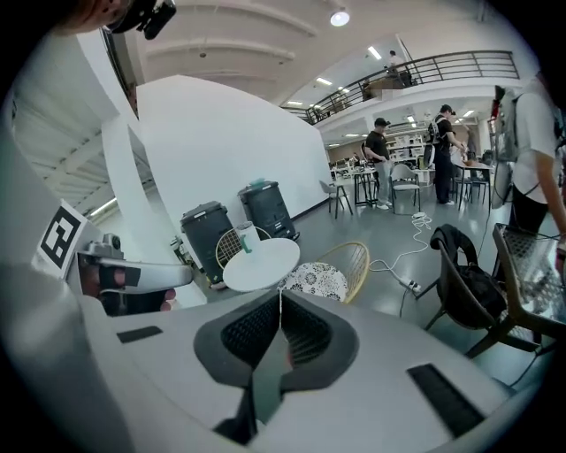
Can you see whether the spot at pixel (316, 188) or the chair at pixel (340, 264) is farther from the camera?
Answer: spot at pixel (316, 188)
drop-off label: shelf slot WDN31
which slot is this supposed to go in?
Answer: slot WDN31
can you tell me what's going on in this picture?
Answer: it's a fisheye view past a gripper into a big indoor space with a round white table, chairs, two dark bins by a white wall, and a few people standing around on the right.
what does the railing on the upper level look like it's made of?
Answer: dark metal
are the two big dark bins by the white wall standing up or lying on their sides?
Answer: they're both standing upright.
